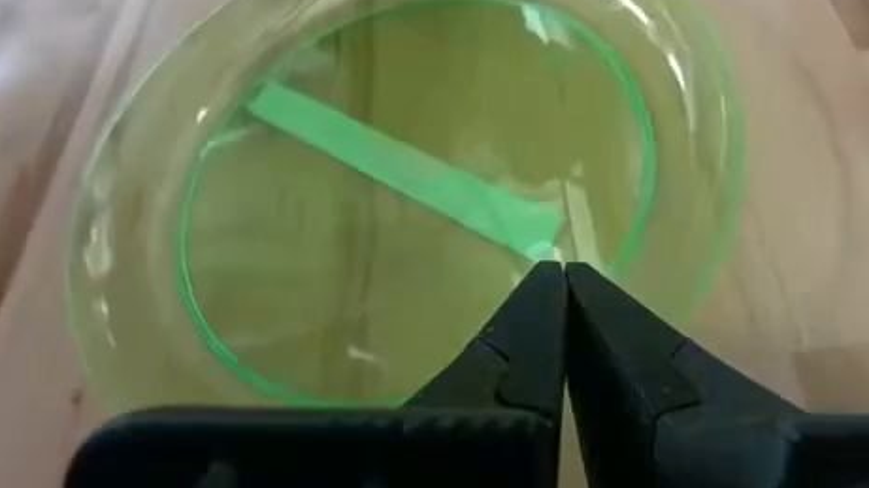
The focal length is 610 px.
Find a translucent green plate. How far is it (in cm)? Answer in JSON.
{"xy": [440, 115], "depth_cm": 17.1}
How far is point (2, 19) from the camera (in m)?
0.233
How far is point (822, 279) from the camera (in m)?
0.132
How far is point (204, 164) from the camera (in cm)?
17.5
